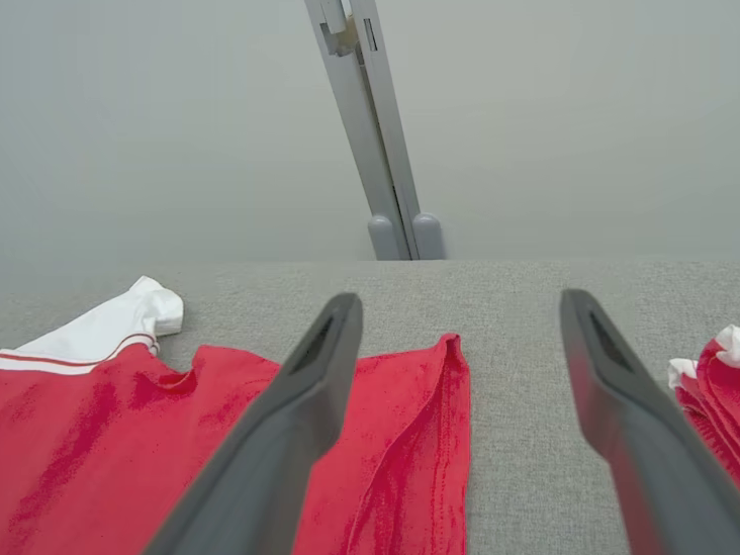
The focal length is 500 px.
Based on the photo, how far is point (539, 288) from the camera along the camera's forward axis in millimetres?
368

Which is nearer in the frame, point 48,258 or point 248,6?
point 248,6

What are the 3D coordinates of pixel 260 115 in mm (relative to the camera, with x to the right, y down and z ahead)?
(-146, -219, 697)

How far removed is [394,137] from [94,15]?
1.366 ft

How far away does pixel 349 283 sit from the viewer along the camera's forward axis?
435 mm

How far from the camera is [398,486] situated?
263 mm

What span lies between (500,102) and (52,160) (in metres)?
0.737

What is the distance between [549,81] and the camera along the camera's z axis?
543 millimetres

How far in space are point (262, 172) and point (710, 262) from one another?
60.1 centimetres

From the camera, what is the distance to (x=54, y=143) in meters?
0.851

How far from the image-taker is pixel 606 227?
0.638 meters

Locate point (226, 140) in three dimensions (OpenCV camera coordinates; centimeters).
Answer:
(-20.0, -19.6, 74.0)

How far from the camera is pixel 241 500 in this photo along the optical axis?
65 millimetres

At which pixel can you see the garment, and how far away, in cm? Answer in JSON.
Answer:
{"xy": [126, 470], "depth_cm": 32.1}

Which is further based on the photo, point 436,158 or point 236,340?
point 436,158

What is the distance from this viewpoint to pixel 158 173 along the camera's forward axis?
0.824 metres

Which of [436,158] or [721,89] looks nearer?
[721,89]

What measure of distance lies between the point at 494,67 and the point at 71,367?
501 millimetres
